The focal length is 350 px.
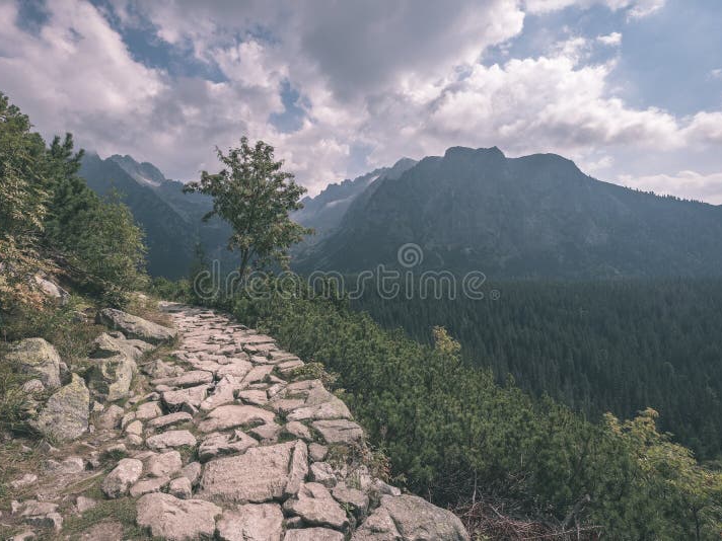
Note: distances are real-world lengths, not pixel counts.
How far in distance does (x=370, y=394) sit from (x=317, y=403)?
145 cm

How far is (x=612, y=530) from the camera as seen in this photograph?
4.73 m

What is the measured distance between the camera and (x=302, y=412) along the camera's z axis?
5.99m

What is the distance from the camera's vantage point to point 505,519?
497 cm

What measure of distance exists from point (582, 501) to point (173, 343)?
907cm

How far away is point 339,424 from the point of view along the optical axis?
5694 millimetres

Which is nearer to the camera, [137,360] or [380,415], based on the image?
[380,415]

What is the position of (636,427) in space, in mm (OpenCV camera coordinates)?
(12679, 7263, 16846)

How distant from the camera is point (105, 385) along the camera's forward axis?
19.1ft

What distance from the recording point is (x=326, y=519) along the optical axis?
376 centimetres

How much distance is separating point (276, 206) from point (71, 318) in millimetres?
10086

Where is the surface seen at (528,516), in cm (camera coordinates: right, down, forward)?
(245, 362, 528)

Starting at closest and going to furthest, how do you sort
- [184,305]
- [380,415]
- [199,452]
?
1. [199,452]
2. [380,415]
3. [184,305]

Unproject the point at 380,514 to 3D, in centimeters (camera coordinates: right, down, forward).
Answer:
(22, 278, 403)

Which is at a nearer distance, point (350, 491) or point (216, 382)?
point (350, 491)

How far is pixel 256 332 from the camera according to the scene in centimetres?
1098

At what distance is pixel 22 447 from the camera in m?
4.31

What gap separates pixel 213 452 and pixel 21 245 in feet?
19.8

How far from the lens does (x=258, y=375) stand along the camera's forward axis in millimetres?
7672

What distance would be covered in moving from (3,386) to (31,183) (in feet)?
16.8

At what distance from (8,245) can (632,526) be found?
10.7 metres

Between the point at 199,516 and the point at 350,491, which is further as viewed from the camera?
the point at 350,491

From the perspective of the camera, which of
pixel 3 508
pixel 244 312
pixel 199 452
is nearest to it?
pixel 3 508
